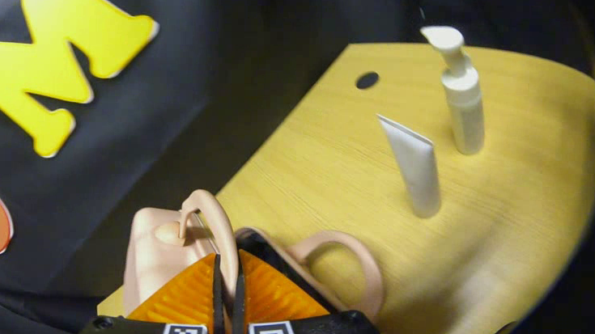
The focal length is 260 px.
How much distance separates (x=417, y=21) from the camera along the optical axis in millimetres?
592

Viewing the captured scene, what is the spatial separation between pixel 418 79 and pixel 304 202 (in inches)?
12.44

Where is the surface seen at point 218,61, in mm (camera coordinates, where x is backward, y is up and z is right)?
(-383, 202, -127)

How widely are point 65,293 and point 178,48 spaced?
737mm

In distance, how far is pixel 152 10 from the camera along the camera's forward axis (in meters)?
0.287

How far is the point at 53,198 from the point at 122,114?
0.801 feet

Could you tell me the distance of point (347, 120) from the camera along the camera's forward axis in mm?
452

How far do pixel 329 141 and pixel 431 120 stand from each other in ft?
0.601

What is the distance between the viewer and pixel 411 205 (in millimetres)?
301

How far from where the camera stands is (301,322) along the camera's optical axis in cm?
7.3

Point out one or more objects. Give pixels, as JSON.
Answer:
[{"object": "white tube", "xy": [414, 165]}, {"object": "small beige suitcase", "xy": [154, 250]}, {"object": "wooden table", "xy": [524, 223]}, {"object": "white pump bottle", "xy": [462, 97]}]

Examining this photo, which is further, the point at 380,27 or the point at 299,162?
the point at 380,27

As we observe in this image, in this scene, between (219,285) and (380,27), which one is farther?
(380,27)

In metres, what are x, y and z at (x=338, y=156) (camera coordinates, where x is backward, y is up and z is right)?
(-0.421, 0.018, 0.069)

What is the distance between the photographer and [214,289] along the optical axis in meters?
0.097

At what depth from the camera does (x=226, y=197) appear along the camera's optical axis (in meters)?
0.505

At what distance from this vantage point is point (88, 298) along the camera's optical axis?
435mm

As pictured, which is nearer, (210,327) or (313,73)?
(210,327)
